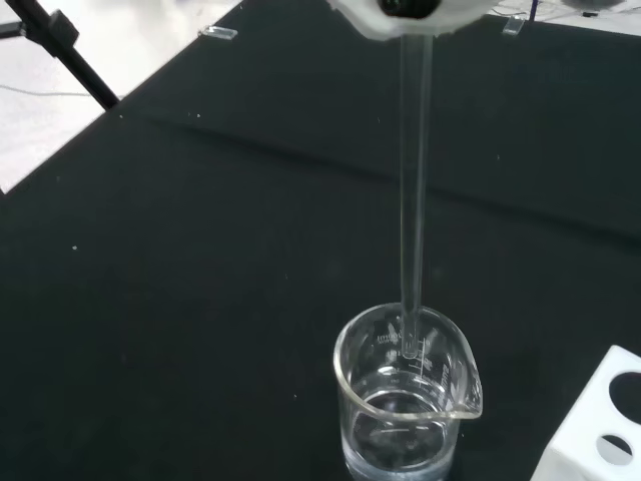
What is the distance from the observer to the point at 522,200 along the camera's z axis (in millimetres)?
513

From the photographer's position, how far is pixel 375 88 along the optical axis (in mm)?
646

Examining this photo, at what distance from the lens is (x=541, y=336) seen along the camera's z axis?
16.45 inches

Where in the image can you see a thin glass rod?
(414, 190)

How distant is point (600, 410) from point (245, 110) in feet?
1.491

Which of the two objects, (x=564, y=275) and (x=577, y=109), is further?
(x=577, y=109)

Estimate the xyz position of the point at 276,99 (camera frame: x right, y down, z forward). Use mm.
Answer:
(-49, -149, 641)

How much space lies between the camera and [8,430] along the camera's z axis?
0.389 meters

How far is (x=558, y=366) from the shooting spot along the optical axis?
1.315 feet

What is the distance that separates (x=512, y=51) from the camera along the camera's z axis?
0.683 metres

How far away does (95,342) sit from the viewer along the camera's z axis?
1.422 feet

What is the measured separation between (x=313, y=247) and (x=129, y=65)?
193.3 cm

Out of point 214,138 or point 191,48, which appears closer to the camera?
point 214,138

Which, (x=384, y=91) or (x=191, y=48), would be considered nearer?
(x=384, y=91)

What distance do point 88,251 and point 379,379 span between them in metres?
0.273

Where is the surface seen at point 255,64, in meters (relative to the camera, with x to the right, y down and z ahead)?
(-0.076, -0.200, 0.693)

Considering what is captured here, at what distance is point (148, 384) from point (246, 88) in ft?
1.190

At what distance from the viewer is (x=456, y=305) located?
440 mm

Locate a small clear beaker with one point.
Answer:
(408, 406)
